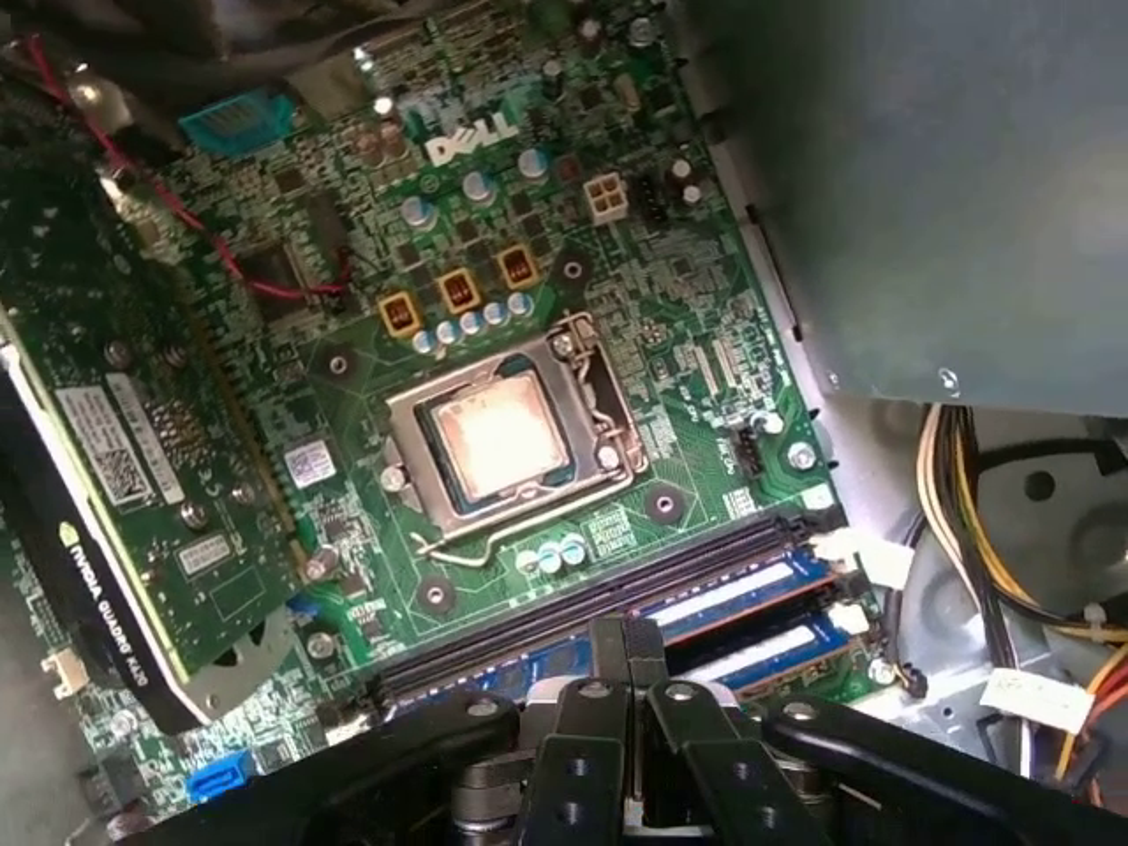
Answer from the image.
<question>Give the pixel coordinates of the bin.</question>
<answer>I don't see the bin anywhere in the frame.</answer>
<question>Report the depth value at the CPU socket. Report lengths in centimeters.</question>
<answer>20.4 centimeters.</answer>
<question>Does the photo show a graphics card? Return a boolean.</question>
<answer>True</answer>
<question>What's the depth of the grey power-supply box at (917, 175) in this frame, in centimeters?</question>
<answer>12.6 centimeters.</answer>
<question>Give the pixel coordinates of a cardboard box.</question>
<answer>I can't find the cardboard box in this picture.</answer>
